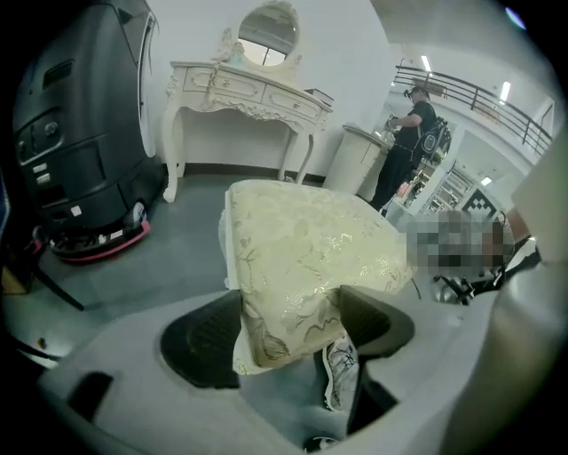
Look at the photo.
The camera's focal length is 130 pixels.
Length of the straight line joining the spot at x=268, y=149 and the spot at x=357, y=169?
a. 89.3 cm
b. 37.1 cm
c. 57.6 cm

a

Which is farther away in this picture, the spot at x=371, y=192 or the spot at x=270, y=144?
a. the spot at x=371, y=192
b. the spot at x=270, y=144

a

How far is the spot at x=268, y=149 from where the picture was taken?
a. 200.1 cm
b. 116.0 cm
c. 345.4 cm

b

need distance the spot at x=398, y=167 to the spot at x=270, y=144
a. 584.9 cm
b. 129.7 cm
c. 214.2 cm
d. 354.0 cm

b

